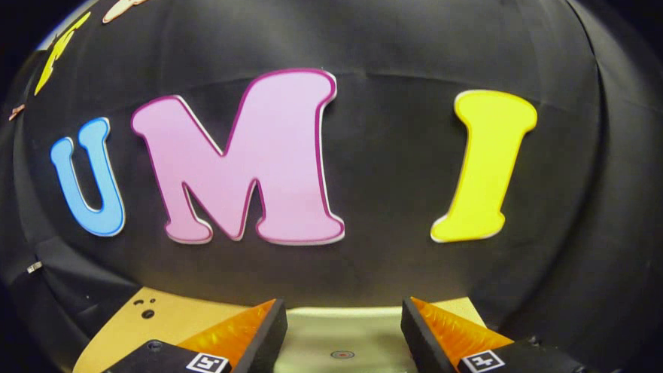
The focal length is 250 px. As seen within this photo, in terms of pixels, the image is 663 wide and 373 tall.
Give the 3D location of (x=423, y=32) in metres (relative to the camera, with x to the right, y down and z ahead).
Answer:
(0.123, -0.248, 0.254)

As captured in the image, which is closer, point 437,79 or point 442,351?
point 442,351

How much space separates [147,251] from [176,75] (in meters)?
0.443

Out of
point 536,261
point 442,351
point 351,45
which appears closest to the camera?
point 442,351

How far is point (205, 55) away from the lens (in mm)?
272

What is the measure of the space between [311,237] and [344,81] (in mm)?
276

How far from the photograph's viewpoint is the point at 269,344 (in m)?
0.096

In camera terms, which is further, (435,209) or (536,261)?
(536,261)

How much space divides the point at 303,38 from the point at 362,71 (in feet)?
0.318

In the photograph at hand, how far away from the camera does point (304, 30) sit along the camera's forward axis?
0.861 ft

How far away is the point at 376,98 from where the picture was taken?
29.8 cm

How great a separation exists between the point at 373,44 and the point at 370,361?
0.373m

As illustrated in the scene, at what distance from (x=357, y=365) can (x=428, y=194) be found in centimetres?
30.0

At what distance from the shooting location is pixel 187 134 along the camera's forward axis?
0.318 meters

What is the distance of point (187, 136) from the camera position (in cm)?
31.9

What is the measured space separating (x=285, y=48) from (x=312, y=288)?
481mm

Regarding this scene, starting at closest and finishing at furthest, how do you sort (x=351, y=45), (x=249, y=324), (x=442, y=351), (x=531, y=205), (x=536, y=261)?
(x=442, y=351) < (x=249, y=324) < (x=351, y=45) < (x=531, y=205) < (x=536, y=261)

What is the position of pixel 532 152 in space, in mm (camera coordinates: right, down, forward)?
(346, -75, 309)

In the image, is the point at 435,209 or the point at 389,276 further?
the point at 389,276

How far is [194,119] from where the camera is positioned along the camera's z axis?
309mm

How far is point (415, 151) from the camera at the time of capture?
12.79 inches

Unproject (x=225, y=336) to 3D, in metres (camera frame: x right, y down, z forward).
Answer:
(-0.053, 0.081, 0.088)

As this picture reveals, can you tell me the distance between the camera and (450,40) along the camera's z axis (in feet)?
0.834
